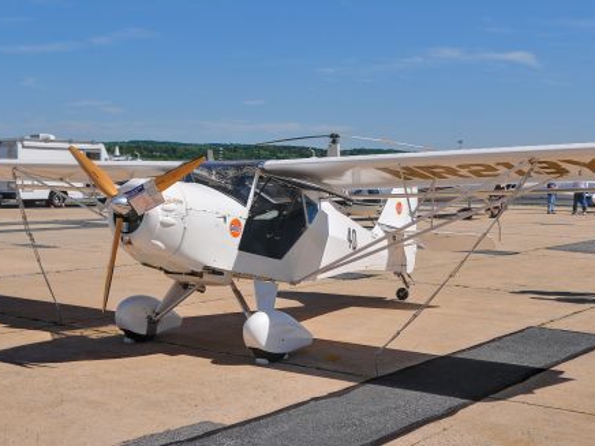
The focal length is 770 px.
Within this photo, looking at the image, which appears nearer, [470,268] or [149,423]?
[149,423]

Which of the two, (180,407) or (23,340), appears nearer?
(180,407)

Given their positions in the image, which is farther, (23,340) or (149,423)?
(23,340)

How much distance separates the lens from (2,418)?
631 centimetres

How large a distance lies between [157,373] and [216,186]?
215 centimetres

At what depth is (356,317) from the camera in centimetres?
1089

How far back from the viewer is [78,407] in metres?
6.60

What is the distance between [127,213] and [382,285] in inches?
292

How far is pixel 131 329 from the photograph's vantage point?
904 centimetres

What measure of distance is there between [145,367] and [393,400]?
2.74 meters

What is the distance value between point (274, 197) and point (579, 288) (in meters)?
6.93

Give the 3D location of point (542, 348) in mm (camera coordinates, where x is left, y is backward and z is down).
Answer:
(-2782, -8560, 1429)

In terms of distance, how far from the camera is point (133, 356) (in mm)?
8488

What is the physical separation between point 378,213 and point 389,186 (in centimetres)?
168

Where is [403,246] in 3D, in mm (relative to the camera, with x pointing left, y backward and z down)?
(-1669, -12001, 367)

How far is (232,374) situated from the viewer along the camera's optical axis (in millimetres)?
7647

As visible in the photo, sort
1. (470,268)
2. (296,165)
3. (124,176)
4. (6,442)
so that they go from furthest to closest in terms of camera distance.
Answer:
(470,268), (124,176), (296,165), (6,442)

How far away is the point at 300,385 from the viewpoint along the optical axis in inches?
284

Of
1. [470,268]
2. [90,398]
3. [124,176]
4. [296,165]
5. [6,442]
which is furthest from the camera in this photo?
[470,268]

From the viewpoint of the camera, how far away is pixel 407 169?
8795 millimetres

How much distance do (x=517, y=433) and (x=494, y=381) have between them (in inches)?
56.2

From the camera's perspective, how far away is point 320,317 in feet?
35.8

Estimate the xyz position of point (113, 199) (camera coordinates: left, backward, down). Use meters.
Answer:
(1.75, -7.46, -0.22)
